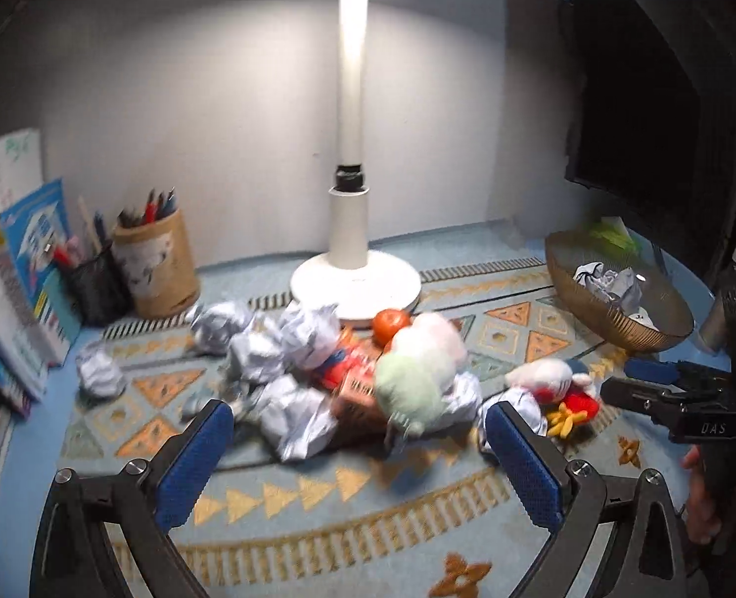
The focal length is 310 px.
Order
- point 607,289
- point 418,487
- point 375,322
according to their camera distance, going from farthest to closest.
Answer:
point 607,289, point 375,322, point 418,487

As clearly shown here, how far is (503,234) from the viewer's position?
1.706 feet

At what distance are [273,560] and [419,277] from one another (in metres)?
0.362

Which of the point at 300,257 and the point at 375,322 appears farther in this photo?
the point at 300,257

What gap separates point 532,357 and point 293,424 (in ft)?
0.815

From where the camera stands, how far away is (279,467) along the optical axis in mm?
187

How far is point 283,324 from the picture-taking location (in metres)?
0.258

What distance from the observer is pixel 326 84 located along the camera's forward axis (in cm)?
31.6

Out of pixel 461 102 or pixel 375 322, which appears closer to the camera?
pixel 375 322

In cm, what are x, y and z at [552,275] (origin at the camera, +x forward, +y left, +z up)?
(34.5, -24.1, 3.4)

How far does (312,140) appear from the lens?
354 mm

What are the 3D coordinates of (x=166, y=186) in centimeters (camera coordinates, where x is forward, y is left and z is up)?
(31.5, 26.1, 15.2)

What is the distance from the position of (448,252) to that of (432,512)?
1.285 feet

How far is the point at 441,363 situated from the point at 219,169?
1.140ft

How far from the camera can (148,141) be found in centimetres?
27.3

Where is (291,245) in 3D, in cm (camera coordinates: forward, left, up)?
(42.5, 11.0, 7.8)

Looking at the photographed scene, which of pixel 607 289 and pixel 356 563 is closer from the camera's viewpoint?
pixel 356 563

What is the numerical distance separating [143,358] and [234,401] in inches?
5.63

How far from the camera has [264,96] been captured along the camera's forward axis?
0.988ft

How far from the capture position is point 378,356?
0.286 meters

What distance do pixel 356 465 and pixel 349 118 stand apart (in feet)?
1.081

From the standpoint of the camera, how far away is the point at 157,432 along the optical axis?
0.637 ft

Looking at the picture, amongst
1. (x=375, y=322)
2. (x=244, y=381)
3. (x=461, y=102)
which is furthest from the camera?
(x=461, y=102)
